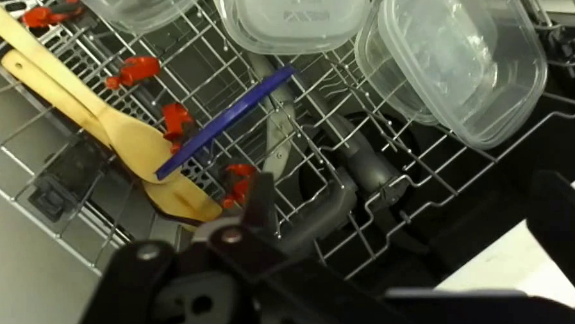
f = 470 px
Question: What's the depth to the spot at pixel (x=122, y=238)?
a: 84.3 centimeters b: 19.1 centimeters c: 51.4 centimeters d: 31.4 centimeters
Answer: c

Question: Give the depth of the spot at pixel (x=267, y=51) relative to the camera.
a: 27.0 centimeters b: 49.1 centimeters
Answer: b

Question: What depth would a depth sensor at the camera report for the spot at pixel (x=311, y=321)?
a: 8.3 centimeters b: 12.1 centimeters
Answer: a

